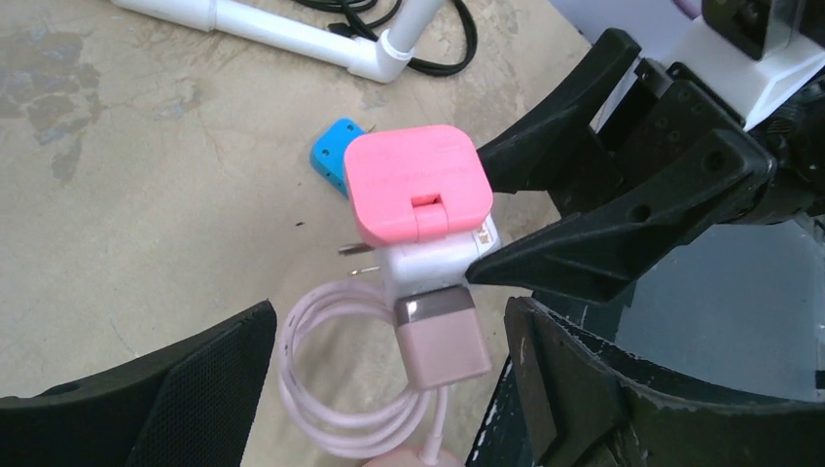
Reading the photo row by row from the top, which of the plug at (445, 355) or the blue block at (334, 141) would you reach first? the blue block
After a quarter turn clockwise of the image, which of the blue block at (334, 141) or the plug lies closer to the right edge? the blue block
